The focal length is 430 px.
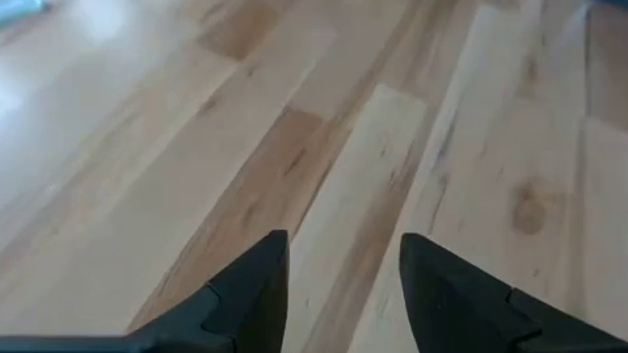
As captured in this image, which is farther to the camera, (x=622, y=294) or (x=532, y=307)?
(x=622, y=294)

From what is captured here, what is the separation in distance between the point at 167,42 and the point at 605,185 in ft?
0.962

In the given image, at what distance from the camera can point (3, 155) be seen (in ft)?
0.730

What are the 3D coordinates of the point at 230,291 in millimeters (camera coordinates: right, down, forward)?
(-14, 19, 71)

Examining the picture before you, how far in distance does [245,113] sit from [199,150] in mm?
38

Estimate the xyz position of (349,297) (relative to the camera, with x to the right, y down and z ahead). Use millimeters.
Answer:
(16, 56, 196)

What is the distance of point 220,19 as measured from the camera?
31.0 centimetres

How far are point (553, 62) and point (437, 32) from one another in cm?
9.1

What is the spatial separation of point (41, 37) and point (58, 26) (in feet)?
0.046

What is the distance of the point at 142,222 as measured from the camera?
0.208 meters

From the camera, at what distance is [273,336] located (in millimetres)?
82

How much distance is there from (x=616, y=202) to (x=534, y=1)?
8.33 inches

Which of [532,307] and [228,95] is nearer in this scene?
[532,307]

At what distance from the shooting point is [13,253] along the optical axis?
19.2cm

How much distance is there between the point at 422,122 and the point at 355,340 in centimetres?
14.4

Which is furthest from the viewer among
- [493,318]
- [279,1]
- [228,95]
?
[279,1]

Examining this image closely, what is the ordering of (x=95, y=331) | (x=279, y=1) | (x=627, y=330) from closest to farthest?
(x=95, y=331), (x=627, y=330), (x=279, y=1)

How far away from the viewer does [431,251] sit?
0.094 metres

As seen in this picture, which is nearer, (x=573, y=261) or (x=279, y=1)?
(x=573, y=261)

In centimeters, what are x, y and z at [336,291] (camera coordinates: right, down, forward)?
(1.0, 5.4, 19.7)

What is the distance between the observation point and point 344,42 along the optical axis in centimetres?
30.9

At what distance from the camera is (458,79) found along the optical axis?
0.977 feet

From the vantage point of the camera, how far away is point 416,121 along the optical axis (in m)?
0.268
